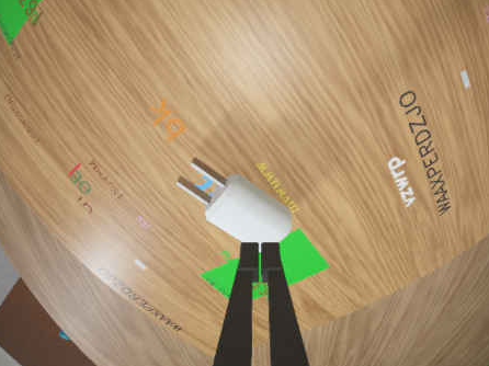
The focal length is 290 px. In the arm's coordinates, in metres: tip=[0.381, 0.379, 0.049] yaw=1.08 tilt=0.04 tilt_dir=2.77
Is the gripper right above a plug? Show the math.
Plug: pixel (240, 207)
Where the gripper would land: (260, 226)
Offset right in the picture ~ -0.008 m
Offset up in the picture ~ 0.011 m
Picture right, in the arm's axes = (cos(yaw), sin(yaw)) = (cos(1.08), sin(1.08)) = (0.471, 0.882)
Picture up, in the arm's axes = (-sin(yaw), cos(yaw)) = (-0.882, 0.471)
Move = offset right * picture right + offset up * picture up = -0.008 * (0.471, 0.882) + 0.011 * (-0.882, 0.471) = (-0.013, -0.002) m
Target = tip + move = (0.381, 0.379) + (-0.013, -0.002) = (0.368, 0.377) m
Distance to move = sqrt((-0.013)**2 + (-0.002)**2) = 0.013 m
Lined up (within 0.02 m)? 0.013 < 0.02, so yes
